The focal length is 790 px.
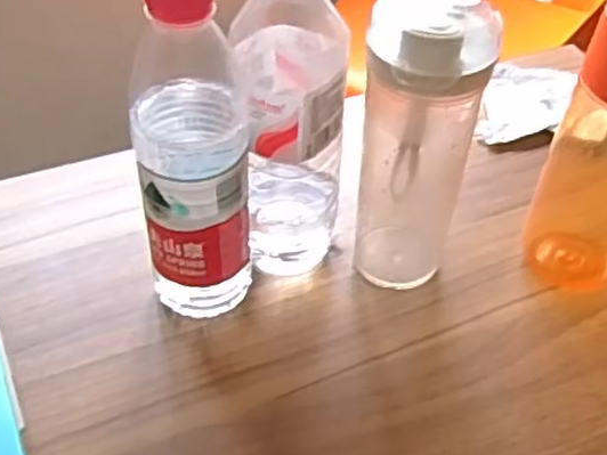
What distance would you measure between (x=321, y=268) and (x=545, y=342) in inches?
6.13

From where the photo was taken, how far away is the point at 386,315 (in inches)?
20.47

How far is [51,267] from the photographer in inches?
21.11

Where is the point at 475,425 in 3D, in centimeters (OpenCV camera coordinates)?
(10.0, 11.6, 46.0)

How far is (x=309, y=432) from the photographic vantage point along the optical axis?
0.46 metres

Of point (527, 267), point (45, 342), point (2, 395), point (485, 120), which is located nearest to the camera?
point (2, 395)

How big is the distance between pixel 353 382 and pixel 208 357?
9.1 centimetres

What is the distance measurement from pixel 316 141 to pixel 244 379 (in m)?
0.15

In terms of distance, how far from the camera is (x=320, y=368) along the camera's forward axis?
48.7 cm

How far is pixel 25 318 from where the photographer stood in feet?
1.64

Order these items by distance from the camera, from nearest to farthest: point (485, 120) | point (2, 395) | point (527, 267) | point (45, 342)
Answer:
point (2, 395)
point (45, 342)
point (527, 267)
point (485, 120)

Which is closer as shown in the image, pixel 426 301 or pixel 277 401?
pixel 277 401

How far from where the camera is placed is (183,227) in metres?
0.44

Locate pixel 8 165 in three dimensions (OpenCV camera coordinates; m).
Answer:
(-0.537, -0.111, 1.425)

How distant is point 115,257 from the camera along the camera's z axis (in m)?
0.54

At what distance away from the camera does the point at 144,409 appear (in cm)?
46.6

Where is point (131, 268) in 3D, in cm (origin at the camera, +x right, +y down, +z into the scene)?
(-11.7, 2.8, 53.4)

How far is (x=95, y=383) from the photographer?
1.551ft

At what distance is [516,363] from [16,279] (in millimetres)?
331

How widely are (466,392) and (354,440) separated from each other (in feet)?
0.25

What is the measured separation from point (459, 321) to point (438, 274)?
4.2 centimetres

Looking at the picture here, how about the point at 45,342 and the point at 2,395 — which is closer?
the point at 2,395

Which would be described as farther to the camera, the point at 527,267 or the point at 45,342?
the point at 527,267
